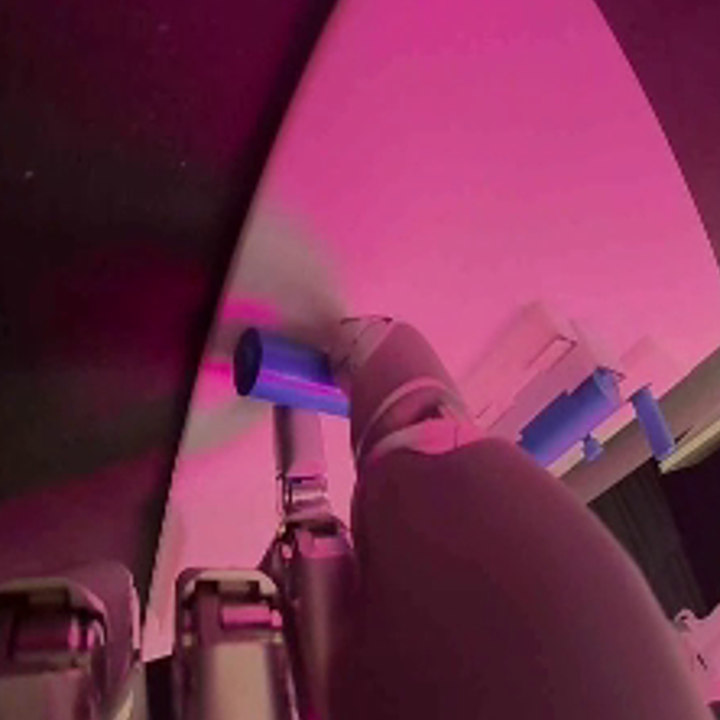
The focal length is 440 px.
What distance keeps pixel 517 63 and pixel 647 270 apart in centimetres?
12.5

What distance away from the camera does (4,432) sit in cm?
9.7

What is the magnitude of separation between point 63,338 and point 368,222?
0.07 m

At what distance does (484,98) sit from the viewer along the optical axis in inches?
3.65

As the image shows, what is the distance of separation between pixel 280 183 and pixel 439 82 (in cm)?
3.6

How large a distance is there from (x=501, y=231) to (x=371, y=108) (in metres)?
0.06

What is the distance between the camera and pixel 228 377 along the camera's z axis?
0.12m

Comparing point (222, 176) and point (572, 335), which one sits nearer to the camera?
point (222, 176)

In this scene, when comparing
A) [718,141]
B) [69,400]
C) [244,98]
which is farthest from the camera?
[718,141]

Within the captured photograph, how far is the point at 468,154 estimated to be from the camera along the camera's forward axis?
102 mm

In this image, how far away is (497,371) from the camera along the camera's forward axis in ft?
0.56

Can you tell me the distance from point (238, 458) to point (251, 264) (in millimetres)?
72

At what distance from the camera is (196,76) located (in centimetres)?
7.1

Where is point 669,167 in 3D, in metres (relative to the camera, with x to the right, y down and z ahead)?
(0.103, -0.061, 0.128)

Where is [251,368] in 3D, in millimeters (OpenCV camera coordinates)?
(-28, 1, 112)

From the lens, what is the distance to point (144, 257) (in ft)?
0.30

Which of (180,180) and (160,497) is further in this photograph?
(160,497)

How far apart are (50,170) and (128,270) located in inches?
1.01

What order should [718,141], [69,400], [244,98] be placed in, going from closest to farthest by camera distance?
[244,98] < [69,400] < [718,141]

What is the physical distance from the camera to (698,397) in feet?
1.43

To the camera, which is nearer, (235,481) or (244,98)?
(244,98)

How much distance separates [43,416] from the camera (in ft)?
0.33

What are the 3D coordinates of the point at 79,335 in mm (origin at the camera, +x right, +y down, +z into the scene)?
(-65, -8, 93)
